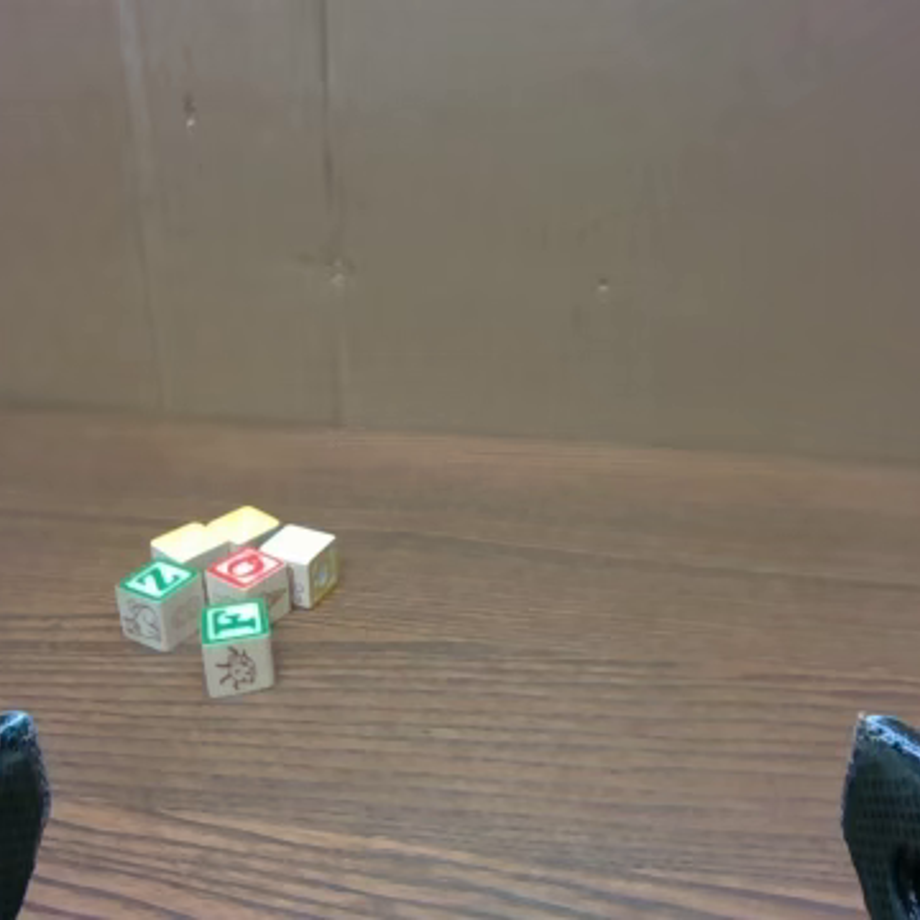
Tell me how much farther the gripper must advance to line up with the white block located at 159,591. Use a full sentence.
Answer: For the fingertips to be even with the white block located at 159,591, the arm must advance 26.0 centimetres.
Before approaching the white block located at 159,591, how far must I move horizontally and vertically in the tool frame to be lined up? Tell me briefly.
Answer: Shift 13.6 centimetres left and 15.2 centimetres down.
